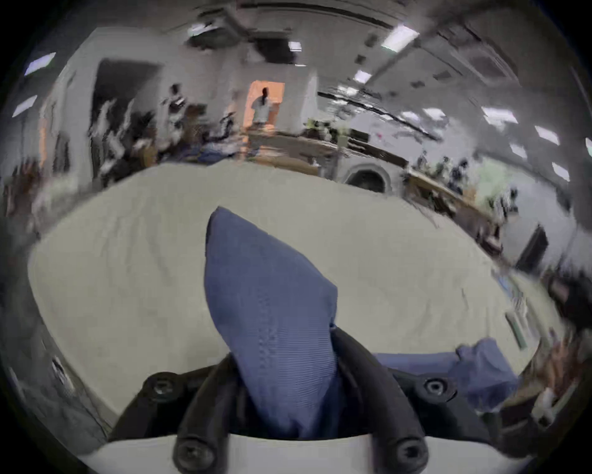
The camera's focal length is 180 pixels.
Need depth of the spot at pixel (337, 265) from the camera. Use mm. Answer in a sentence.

The distance between the lens and the spot at pixel (337, 265) is 369 mm.

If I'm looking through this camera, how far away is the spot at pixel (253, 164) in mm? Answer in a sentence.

The camera is separated from the spot at pixel (253, 164) by 990 mm.

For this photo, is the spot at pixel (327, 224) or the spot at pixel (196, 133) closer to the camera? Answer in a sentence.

Depth-wise, of the spot at pixel (327, 224) and the spot at pixel (196, 133), the nearer is the spot at pixel (327, 224).

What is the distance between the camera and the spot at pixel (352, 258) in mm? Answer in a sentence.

In this image, the depth of the spot at pixel (352, 258) is roughly 403 mm.

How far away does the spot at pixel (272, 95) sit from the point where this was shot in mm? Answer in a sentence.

In this image, the depth of the spot at pixel (272, 95) is roughly 4834 mm.

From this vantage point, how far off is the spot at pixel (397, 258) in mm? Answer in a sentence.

The spot at pixel (397, 258) is at a depth of 438 mm.

